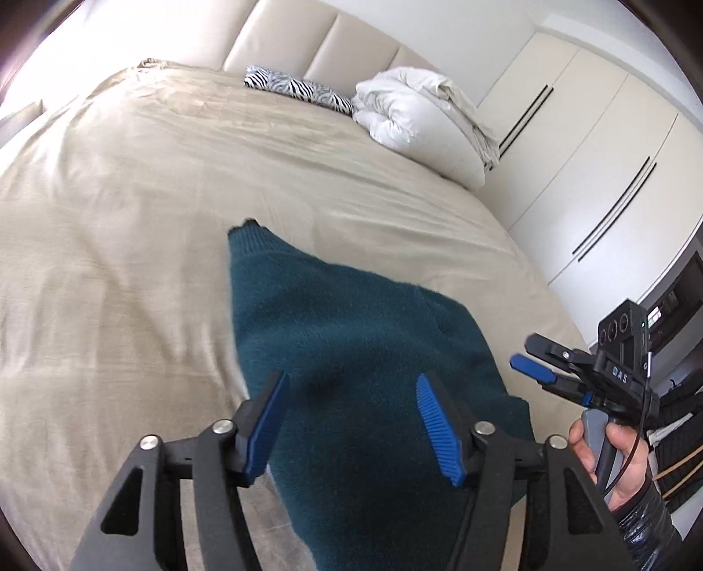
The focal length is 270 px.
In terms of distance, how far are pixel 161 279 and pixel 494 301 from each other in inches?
19.43

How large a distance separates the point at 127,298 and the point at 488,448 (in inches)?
8.55

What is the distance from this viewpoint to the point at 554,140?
1.25 metres

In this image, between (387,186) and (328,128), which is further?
(328,128)

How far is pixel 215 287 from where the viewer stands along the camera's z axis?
19.0cm

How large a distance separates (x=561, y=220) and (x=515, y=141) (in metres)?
0.74

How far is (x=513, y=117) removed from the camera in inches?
58.07

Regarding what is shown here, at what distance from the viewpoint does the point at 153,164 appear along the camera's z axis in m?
0.23

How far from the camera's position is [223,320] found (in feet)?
0.58

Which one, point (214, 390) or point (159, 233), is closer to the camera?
point (214, 390)

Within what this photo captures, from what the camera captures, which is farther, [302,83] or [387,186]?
[302,83]

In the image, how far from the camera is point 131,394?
4.36 inches

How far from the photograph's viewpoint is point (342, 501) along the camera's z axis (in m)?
0.11

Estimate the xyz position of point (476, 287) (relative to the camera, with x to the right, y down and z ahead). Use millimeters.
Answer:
(219, -26, 433)

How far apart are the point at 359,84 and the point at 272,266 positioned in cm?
131.7

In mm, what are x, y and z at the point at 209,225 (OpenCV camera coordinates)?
(-135, -73, 222)

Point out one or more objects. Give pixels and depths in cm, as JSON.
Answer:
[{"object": "folded teal sweater", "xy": [351, 351], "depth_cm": 17.3}]

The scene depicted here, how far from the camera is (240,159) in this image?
1.099 ft
